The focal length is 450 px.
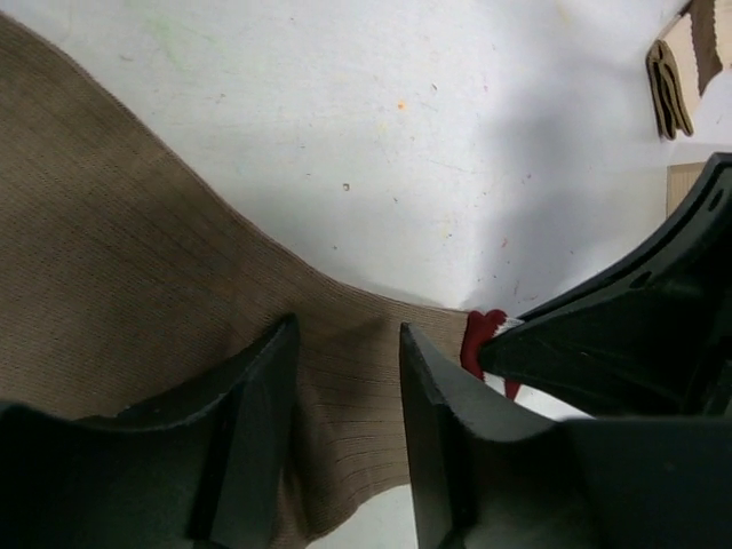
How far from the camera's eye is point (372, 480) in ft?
0.590

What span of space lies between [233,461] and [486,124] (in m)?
0.191

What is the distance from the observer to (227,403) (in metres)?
0.082

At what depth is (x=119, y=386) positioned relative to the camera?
0.120 metres

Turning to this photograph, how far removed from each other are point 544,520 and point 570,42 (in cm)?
29.1

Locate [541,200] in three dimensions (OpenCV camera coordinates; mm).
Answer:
(100, -43, 253)

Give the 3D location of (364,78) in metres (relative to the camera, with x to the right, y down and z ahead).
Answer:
(0.000, -0.075, 0.168)

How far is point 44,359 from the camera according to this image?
0.109m

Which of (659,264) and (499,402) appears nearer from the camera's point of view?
(499,402)

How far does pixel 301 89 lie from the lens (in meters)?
0.152

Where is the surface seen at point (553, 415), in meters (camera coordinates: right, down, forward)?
(0.118, 0.087, 0.278)

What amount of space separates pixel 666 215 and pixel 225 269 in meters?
0.387

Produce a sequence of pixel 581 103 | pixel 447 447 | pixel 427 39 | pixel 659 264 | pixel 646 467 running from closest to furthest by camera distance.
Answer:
1. pixel 646 467
2. pixel 447 447
3. pixel 659 264
4. pixel 427 39
5. pixel 581 103

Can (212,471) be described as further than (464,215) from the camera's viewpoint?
No

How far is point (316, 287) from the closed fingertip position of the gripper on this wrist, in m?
0.018

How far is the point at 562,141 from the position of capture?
0.262m

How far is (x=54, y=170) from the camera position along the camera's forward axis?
0.107m

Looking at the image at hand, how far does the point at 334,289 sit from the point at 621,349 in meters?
0.110

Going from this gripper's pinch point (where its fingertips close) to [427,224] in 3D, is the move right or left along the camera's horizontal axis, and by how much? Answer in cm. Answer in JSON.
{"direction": "right", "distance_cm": 3.3}

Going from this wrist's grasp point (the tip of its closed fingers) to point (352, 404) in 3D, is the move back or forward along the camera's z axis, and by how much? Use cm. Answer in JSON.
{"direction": "forward", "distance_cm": 2.3}

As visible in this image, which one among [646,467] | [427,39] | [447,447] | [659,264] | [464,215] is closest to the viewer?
[646,467]

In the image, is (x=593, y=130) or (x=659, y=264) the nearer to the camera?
(x=659, y=264)

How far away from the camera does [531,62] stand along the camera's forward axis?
0.236 m

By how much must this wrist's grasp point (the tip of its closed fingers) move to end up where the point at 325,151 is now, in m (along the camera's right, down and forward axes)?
(-0.008, -0.063, 0.011)

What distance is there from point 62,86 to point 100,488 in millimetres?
100

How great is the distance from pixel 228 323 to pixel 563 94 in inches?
9.16

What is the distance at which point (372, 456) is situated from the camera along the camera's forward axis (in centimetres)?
18.0
